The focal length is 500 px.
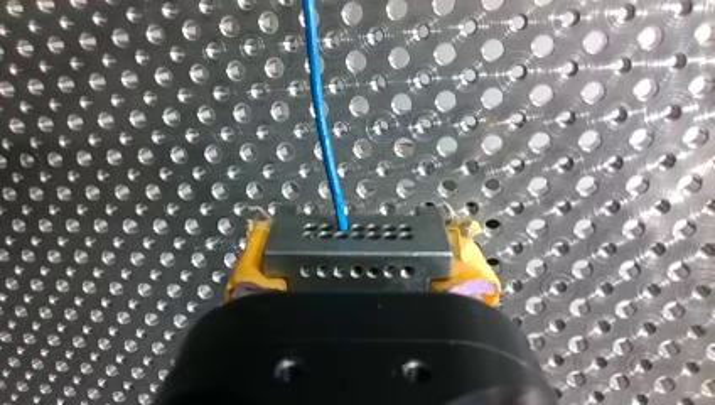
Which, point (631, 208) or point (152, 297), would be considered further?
point (152, 297)

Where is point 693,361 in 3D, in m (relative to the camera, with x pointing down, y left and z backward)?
(0.072, -0.159, -0.238)

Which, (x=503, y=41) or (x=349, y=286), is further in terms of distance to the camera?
(x=503, y=41)

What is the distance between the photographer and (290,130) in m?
0.250

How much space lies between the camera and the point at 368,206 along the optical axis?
253 millimetres

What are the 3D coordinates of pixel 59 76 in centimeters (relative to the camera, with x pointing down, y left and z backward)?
(-7.1, 15.9, -27.2)

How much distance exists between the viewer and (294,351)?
0.250ft

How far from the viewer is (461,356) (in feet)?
0.246

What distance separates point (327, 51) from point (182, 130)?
0.089 meters

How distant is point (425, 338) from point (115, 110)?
24.8 centimetres

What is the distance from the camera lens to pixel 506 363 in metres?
0.075

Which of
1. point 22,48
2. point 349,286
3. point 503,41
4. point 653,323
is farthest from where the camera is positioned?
point 22,48

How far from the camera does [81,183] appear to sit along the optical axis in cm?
29.1

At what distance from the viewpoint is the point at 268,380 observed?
0.071 metres

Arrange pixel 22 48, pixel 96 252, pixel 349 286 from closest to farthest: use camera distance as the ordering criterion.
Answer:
pixel 349 286 < pixel 22 48 < pixel 96 252

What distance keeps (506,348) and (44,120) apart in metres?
0.296

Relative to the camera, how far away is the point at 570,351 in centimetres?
25.1

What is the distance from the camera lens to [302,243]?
11.9 centimetres

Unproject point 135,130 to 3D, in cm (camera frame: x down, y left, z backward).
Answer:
(-4.2, 11.8, -27.1)

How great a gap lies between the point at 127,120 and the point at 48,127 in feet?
0.180

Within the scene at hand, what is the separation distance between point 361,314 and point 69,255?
28.7cm

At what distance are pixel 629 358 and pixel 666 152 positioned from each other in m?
0.101
